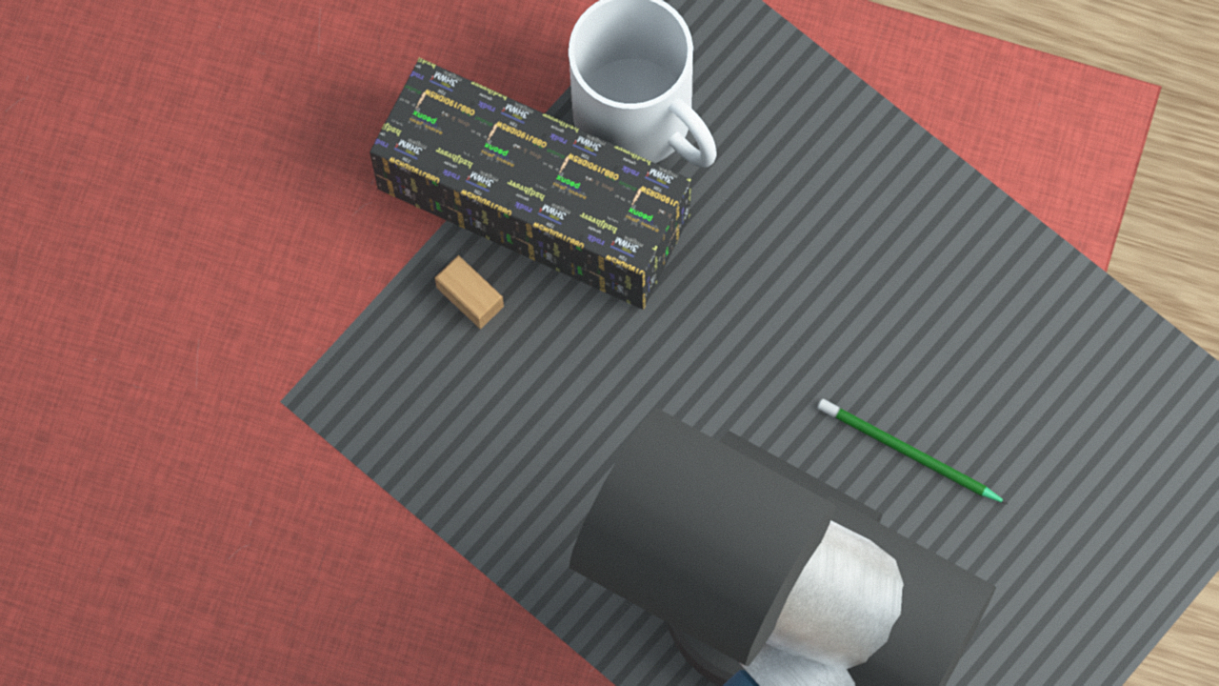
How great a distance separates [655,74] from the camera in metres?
2.508

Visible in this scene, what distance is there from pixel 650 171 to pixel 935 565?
1.486ft

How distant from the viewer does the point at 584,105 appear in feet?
7.946

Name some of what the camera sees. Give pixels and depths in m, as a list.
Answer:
- block [469, 292]: 2.446 m
- pen [908, 450]: 2.428 m

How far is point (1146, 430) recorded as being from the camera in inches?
95.96

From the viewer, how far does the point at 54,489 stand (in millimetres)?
2437

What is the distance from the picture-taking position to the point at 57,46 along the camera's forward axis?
2.525 metres

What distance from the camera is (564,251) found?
2.424 meters

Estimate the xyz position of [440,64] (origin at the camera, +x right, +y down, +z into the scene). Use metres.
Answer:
(-0.112, -0.185, 2.517)

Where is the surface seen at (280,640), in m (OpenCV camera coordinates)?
(-0.209, 0.189, 2.406)

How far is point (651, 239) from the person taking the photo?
2401mm

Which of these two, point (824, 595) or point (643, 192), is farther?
point (643, 192)

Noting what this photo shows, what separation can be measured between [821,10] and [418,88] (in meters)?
0.285

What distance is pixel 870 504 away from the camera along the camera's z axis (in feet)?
7.958

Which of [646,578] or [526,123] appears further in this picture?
[526,123]

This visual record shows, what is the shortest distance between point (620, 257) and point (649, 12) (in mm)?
161

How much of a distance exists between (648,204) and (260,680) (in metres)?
0.388
